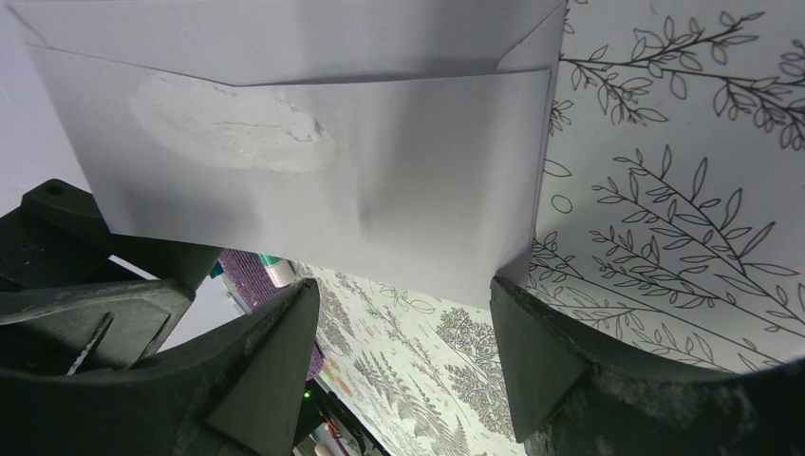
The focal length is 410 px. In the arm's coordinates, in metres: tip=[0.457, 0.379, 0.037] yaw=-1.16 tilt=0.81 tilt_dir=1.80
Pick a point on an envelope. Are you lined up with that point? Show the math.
Envelope: pixel (306, 130)
Going straight down, the gripper lands at: (442, 254)
Gap right in the image ≈ -0.062 m
Gap up in the image ≈ 0.035 m
Image right, in the arm's axes = (cos(yaw), sin(yaw)) = (cos(-1.16), sin(-1.16)) = (0.399, -0.917)
Image up, in the arm's axes = (-sin(yaw), cos(yaw)) = (0.917, 0.399)
Move = gap right × image right + gap up × image up = -0.062 × (0.399, -0.917) + 0.035 × (0.917, 0.399) = (0.007, 0.071) m
Target = tip + move = (0.457, 0.379) + (0.007, 0.071) = (0.464, 0.450) m
Distance to move = √(0.007² + 0.071²) = 0.071 m
Lined up (within 0.02 m)? 0.071 ≥ 0.02, so no
